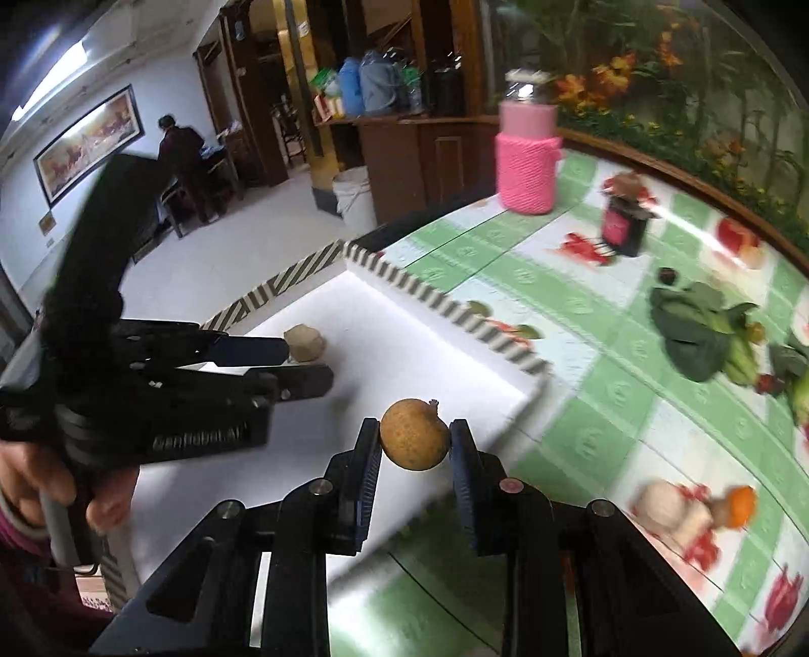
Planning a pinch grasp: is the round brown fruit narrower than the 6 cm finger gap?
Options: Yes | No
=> Yes
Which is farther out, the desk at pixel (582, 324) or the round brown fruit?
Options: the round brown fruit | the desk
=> the desk
